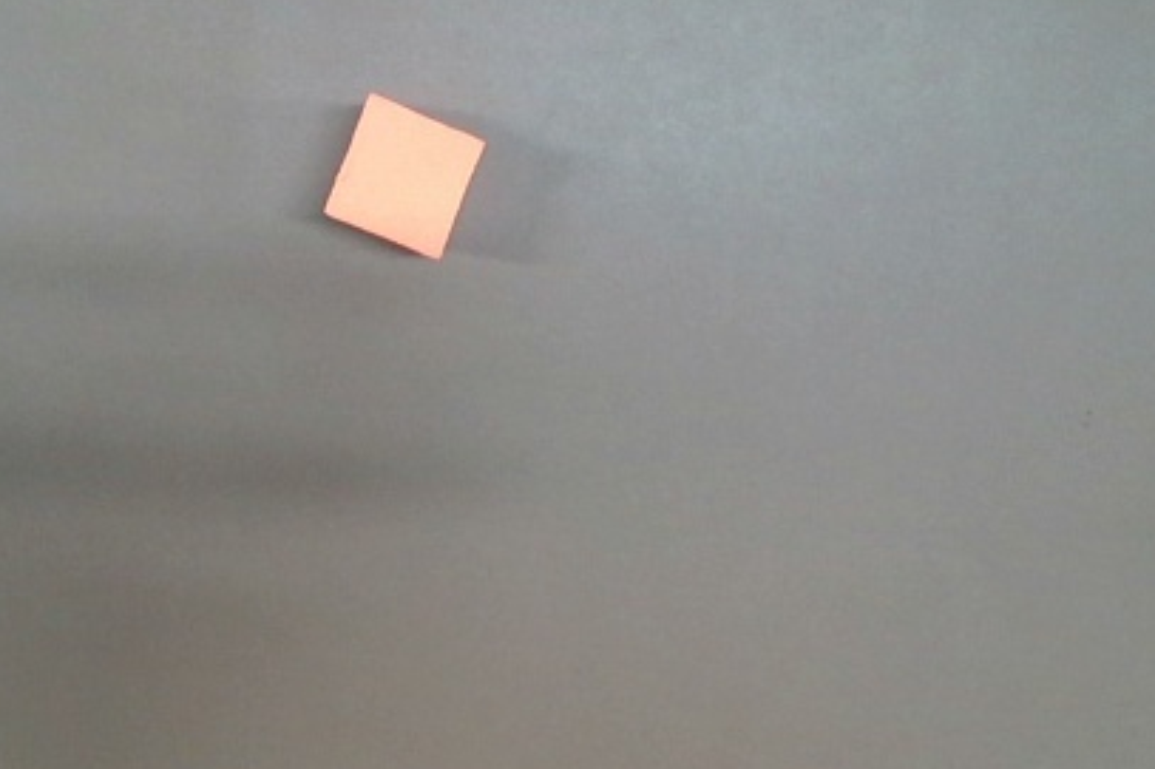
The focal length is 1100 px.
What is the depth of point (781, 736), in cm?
66.6
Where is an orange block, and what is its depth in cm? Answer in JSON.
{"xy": [404, 177], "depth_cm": 52.2}
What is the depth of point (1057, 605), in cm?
64.5
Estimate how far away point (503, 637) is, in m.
0.649
